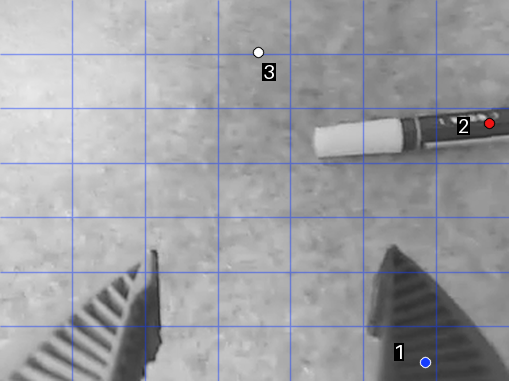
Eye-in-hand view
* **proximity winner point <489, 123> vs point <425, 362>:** Point <425, 362>.
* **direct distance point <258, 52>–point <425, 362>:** 12 centimeters.
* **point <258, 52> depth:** 19 centimeters.
